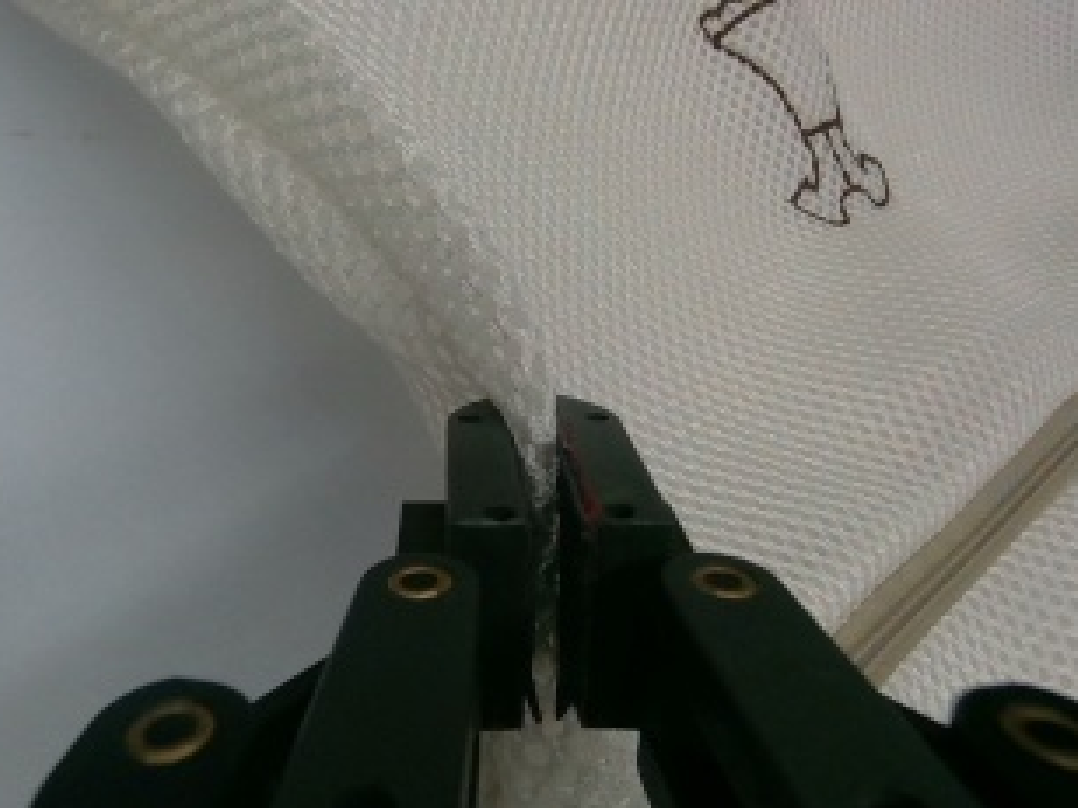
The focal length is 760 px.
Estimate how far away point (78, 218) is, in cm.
16.5
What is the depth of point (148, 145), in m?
0.177
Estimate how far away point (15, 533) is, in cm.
13.4
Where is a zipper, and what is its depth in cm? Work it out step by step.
Location: (929, 585)
Opposite edges: (1007, 466), (1048, 504)
Size in pixels = √((1048 − 1007)² + (504 − 466)²) = 56 px
True size ≈ 1.4 cm
Depth = focal length × true size / size in pixels = 760 × 1.4 / 56 = 19.0 cm
